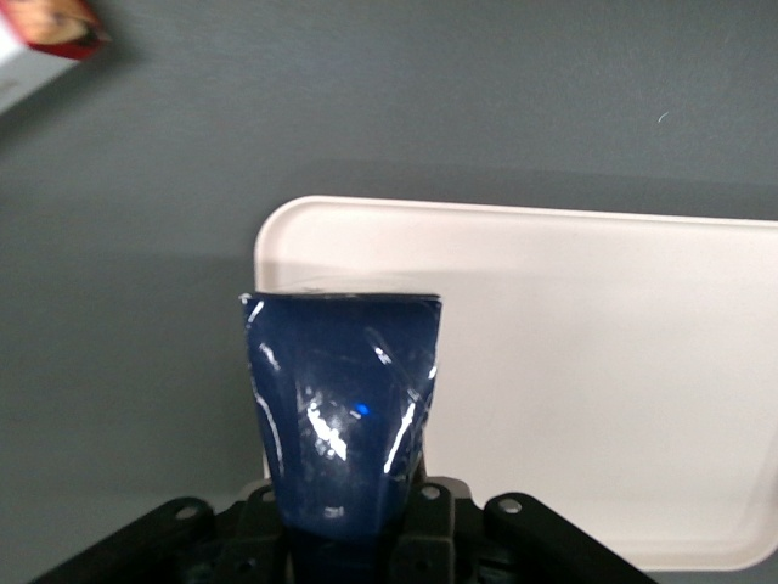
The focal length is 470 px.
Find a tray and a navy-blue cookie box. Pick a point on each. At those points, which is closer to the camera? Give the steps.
Tray: pixel (584, 366), depth ≈ 26.8 cm
Navy-blue cookie box: pixel (343, 402), depth ≈ 10.1 cm
Depths: 10.1 < 26.8
Answer: navy-blue cookie box
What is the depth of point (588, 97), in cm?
23.7
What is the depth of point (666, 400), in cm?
28.1
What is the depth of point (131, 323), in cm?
25.2
